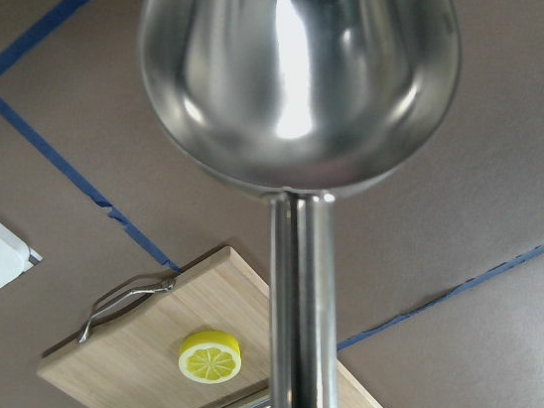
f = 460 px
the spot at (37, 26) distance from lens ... 0.295 metres.
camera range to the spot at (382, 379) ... 0.521 metres.
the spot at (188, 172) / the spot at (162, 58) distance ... 0.233 metres.
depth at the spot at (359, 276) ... 0.436 metres.
